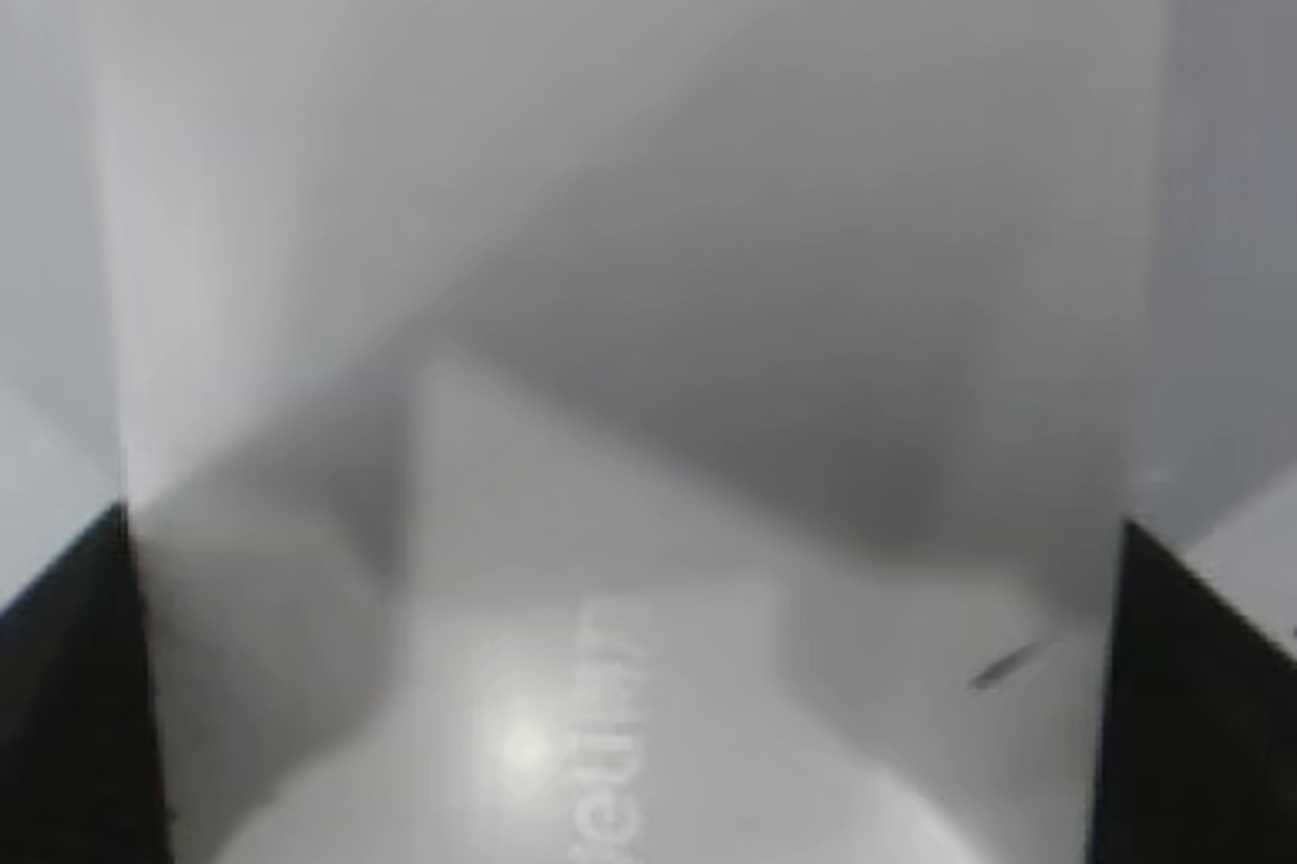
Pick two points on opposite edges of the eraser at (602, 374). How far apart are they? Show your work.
True size ≈ 6.1 cm
Edges: (119, 374), (1134, 374)
Size in the image = 1134 - 119 = 1015 px
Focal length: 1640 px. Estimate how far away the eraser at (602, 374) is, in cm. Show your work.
Distance from the camera = focal length × true size / size in the image = 1640 × 6.1 / 1015 = 9.9 cm
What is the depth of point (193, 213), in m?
0.099
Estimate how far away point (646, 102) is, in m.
0.095
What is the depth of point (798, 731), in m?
0.107
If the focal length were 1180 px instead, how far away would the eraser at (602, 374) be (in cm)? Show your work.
Distance from the camera = focal length × true size / size in the image = 1180 × 6.1 / 1015 = 7.1 cm
